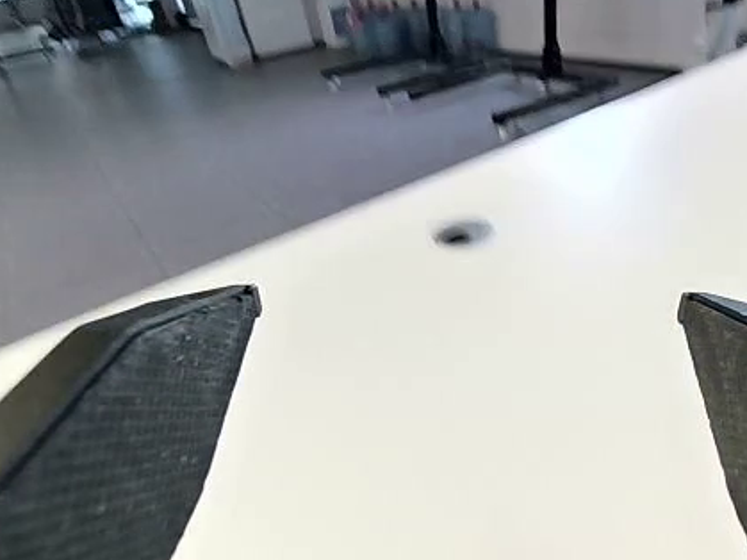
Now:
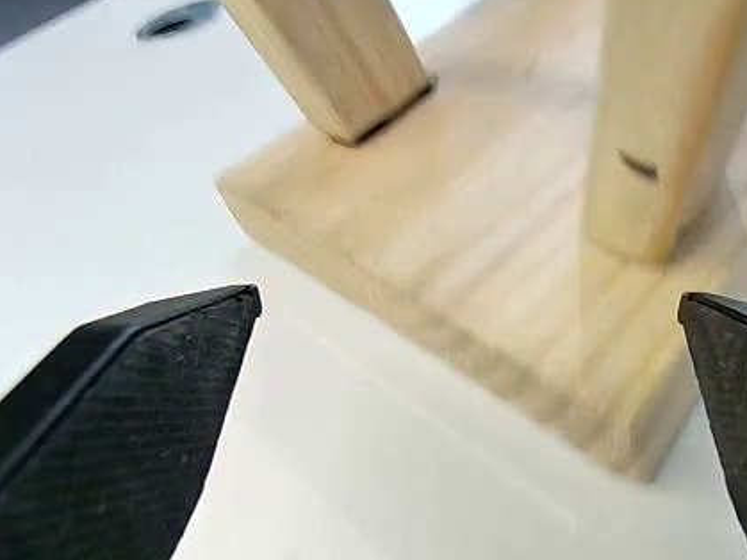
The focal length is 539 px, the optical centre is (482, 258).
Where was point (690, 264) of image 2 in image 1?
out of view
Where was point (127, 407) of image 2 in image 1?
on the gripper
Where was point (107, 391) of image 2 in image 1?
on the gripper
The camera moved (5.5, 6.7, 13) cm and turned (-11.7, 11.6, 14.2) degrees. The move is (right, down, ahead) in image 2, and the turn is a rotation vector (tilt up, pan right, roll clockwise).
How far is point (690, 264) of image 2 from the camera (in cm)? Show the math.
Match in image 1: out of view, so can't triangulate
Estimated depth ≈ 13.3 cm
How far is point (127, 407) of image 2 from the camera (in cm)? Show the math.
Match in image 1: it moves with the camera, so can't triangulate
Estimated depth ≈ 6.4 cm
